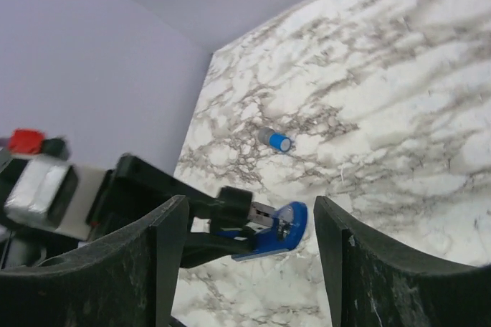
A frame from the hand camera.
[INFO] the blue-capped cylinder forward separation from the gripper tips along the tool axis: 31.2 cm.
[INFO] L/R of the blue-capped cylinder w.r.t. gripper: Right.
